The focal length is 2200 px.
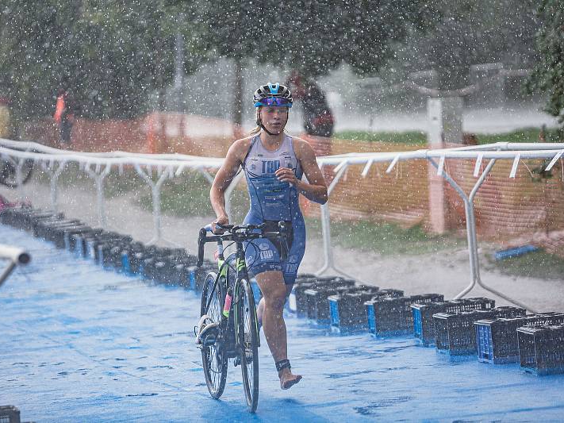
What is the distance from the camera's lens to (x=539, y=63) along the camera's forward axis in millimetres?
31374

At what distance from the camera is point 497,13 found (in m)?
72.7

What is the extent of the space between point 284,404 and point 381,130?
184 feet

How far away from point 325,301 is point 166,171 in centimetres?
906

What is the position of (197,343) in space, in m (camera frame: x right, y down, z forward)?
(-0.55, 0.85, 14.24)

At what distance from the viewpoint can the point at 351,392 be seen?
1435 centimetres

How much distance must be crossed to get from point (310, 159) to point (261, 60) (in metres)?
38.1

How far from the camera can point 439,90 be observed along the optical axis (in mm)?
72513

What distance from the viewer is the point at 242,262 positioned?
13.3 meters

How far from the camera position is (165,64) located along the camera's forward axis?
70519mm

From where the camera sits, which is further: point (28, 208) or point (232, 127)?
point (232, 127)

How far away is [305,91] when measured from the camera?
56764 millimetres

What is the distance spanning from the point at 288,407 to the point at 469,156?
5.42 metres

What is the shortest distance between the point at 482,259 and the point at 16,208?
1833 centimetres

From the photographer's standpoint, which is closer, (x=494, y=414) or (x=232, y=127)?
(x=494, y=414)

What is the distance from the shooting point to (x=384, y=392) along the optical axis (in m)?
14.3

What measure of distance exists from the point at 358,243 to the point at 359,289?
17.5 m

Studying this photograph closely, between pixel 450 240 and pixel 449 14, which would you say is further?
pixel 449 14

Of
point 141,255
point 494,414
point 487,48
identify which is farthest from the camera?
point 487,48

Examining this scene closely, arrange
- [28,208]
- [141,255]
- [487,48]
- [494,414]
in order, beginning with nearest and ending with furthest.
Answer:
1. [494,414]
2. [141,255]
3. [28,208]
4. [487,48]

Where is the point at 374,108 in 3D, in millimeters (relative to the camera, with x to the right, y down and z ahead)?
(3163, -3545, 75455)

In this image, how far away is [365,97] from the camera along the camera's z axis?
77551 millimetres

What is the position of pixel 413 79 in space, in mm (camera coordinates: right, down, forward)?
(4426, -4426, 73774)
